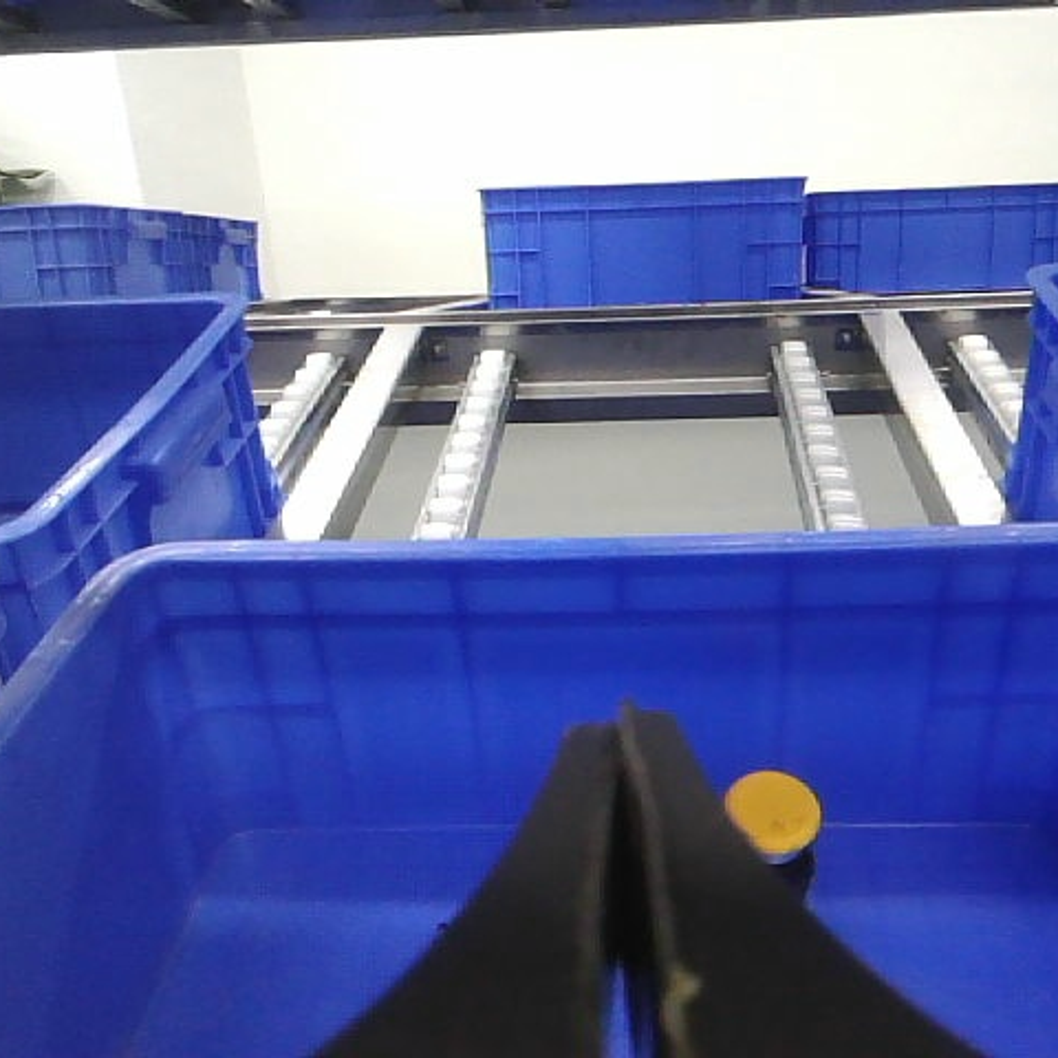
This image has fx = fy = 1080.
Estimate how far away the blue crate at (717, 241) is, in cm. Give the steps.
True size ≈ 42.1 cm
Edge pixels: (488, 250), (801, 237)
Apparent size = √((801 − 488)² + (250 − 237)²) = 313 px
Distance from the camera = focal length × true size / apparent size = 1080 × 42.1 / 313 = 145.3 cm
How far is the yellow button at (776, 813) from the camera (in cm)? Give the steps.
True size ≈ 3.7 cm
Edge pixels: (742, 779), (808, 844)
Apparent size = √((808 − 742)² + (844 − 779)²) = 93 px
Distance from the camera = focal length × true size / apparent size = 1080 × 3.7 / 93 = 43.0 cm
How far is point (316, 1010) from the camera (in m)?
0.453
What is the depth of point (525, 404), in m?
1.113
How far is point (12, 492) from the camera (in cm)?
82.4
